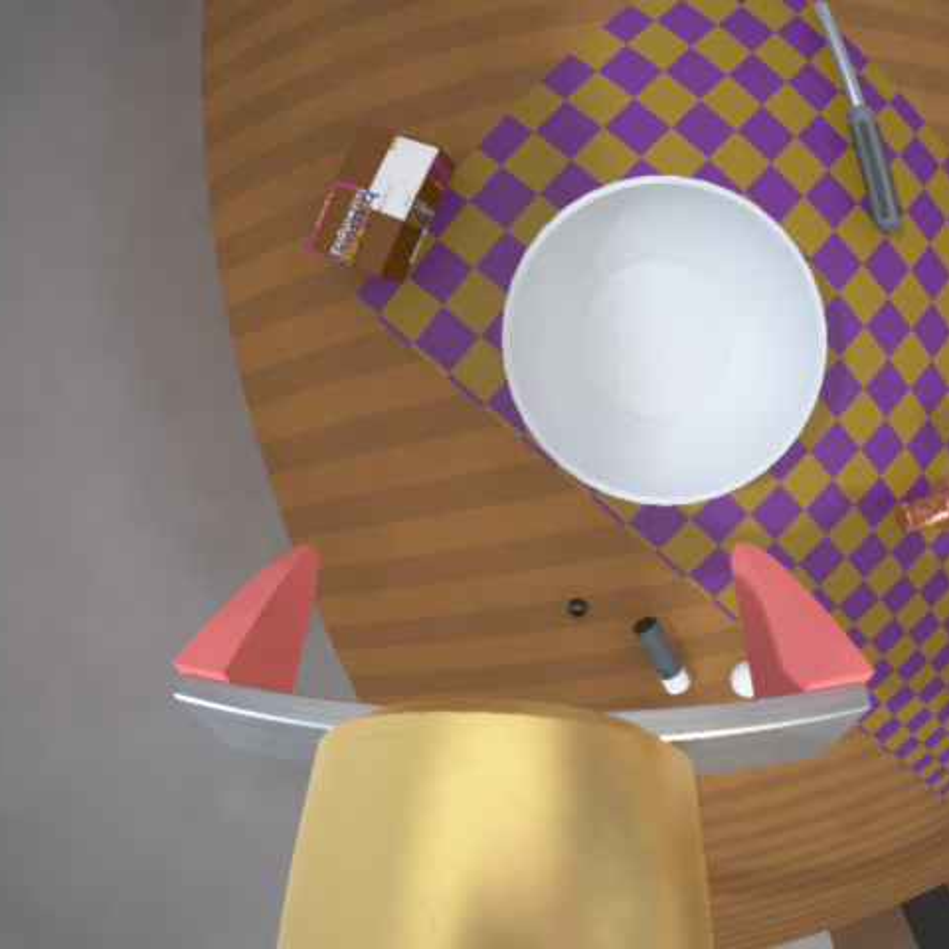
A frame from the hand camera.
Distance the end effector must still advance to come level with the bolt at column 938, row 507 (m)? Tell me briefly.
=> Roughly 0.077 meters ahead of the tips.
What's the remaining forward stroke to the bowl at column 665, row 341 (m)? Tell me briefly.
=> 0.124 meters more.
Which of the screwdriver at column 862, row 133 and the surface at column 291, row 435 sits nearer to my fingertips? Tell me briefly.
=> closer: the surface at column 291, row 435
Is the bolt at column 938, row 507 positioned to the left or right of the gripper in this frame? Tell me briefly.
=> Right!
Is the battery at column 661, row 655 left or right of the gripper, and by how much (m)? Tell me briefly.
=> Roughly 0.068 meters right for the battery at column 661, row 655.
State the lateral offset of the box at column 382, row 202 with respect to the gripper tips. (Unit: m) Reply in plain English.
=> 0.060 meters left to line up with the box at column 382, row 202.
